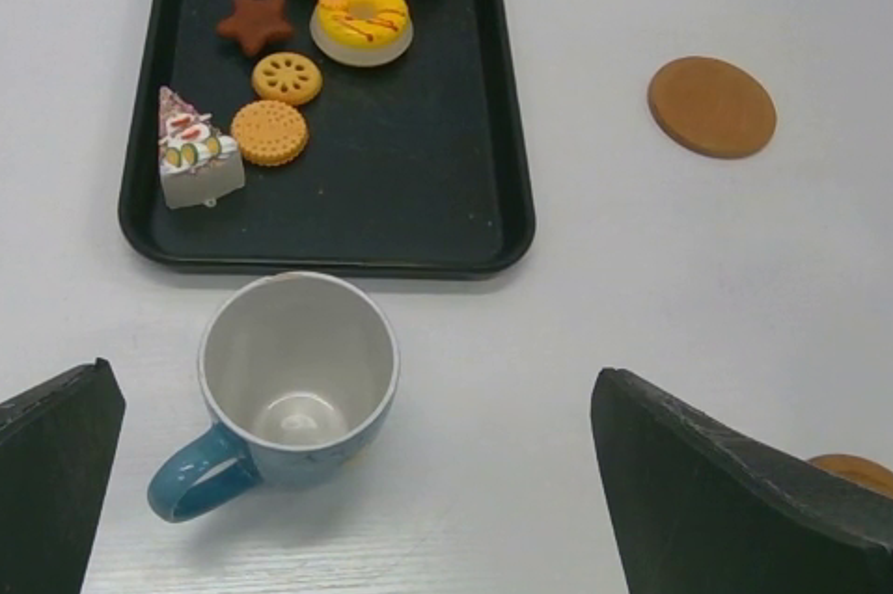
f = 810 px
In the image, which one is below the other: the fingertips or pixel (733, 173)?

The fingertips.

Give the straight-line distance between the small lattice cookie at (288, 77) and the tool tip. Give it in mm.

415

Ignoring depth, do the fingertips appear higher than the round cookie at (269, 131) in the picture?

No.

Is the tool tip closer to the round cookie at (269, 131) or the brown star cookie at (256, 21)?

round cookie

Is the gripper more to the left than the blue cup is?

No.

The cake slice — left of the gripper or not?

Yes.

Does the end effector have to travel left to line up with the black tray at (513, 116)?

No.

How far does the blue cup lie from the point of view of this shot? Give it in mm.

410

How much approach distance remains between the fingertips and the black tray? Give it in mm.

335

